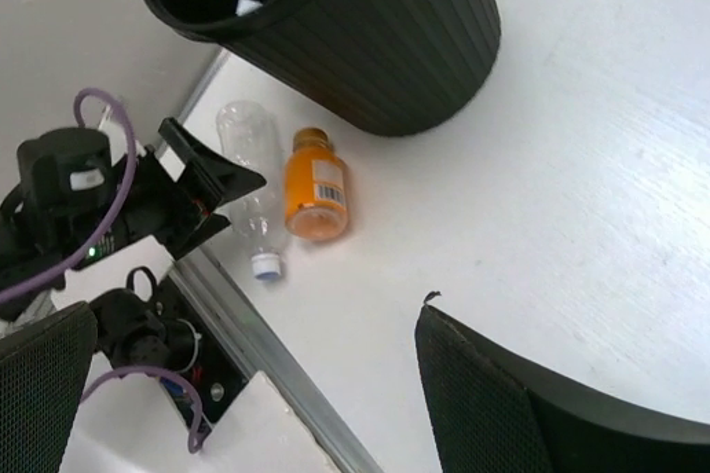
Does the short orange bottle span more than 4 centimetres in width?
Answer:
Yes
In the wrist camera's frame, what's the left/right, up/down and forward/back translation from the short orange bottle @ (x=318, y=216) to the white cap @ (x=266, y=264)?
Answer:
Left 5.3 centimetres, then down 4.9 centimetres, then forward 4.4 centimetres
